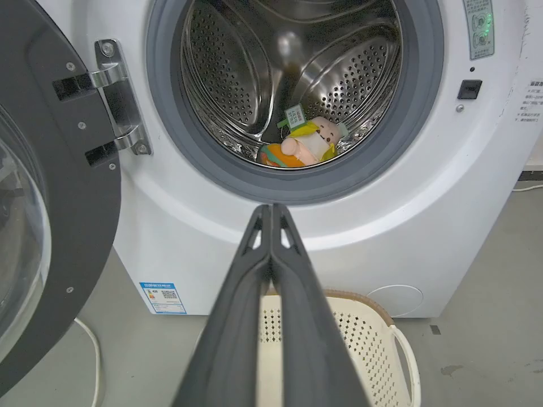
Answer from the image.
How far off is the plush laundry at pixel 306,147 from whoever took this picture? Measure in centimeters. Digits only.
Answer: 52.8
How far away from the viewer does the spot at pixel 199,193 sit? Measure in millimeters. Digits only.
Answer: 423
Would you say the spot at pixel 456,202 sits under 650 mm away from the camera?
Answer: yes
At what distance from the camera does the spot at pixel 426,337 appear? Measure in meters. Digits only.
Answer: 0.561
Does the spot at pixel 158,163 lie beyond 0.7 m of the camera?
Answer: no
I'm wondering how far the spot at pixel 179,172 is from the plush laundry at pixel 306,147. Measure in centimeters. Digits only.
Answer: 24.4
